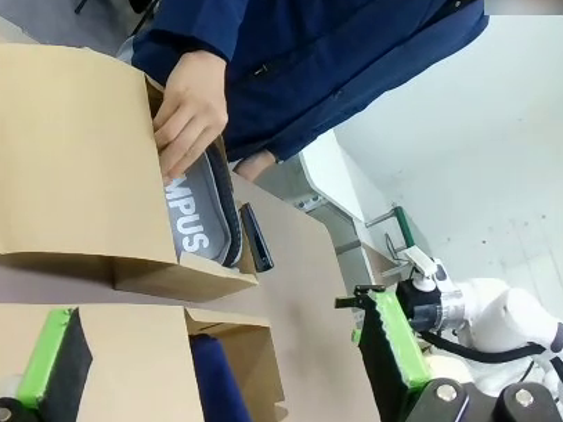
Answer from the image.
Input: Find the distance between the spot at pixel (126, 356) and the camera. No need to be exact.
Output: 0.4 metres
Input: Find the distance between the spot at pixel (375, 125) and the camera. No need to be exact.
Output: 3.4 metres
Input: Find the distance between the spot at pixel (559, 271) and the camera. No need to be exact.
Output: 3.1 metres
